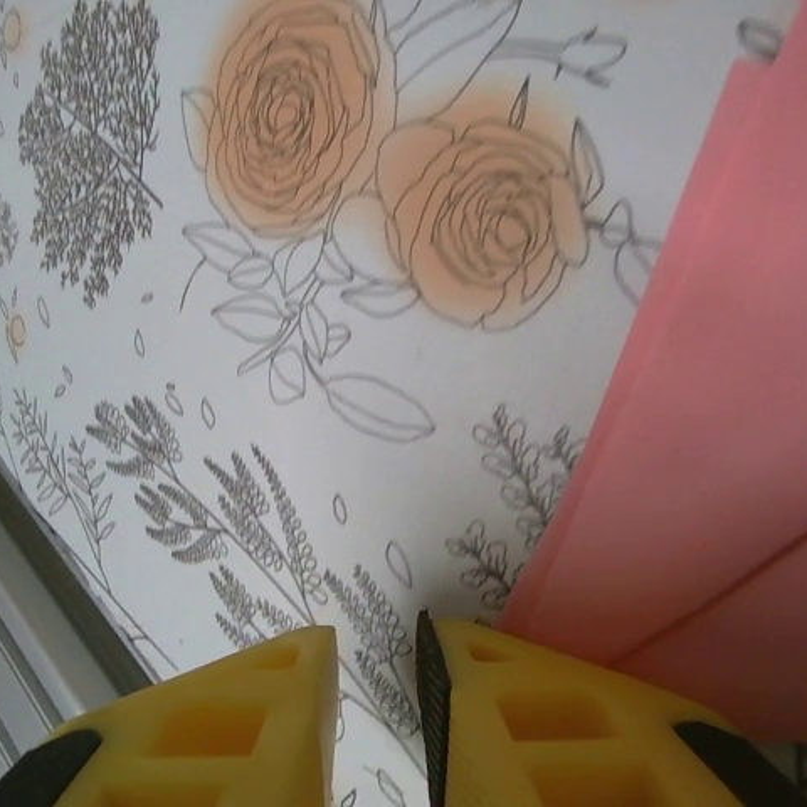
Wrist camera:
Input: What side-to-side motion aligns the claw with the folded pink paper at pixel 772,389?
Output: Best guess: 0.040 m to the right.
